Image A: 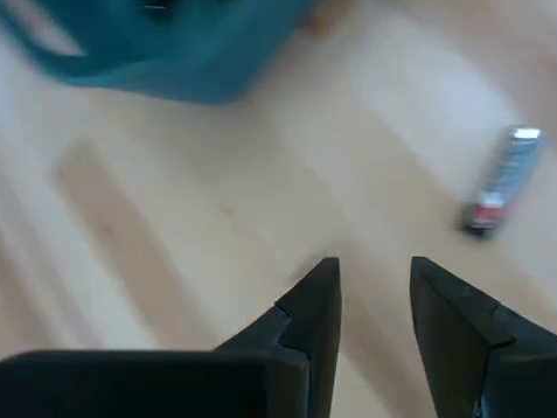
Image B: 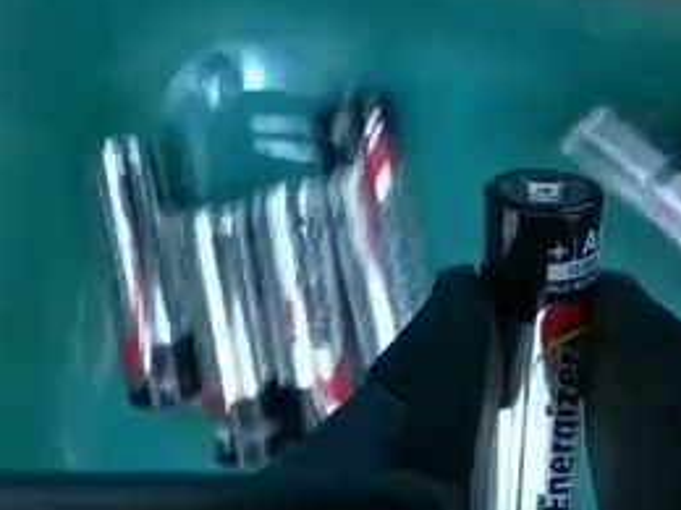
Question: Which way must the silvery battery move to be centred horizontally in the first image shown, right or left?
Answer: left

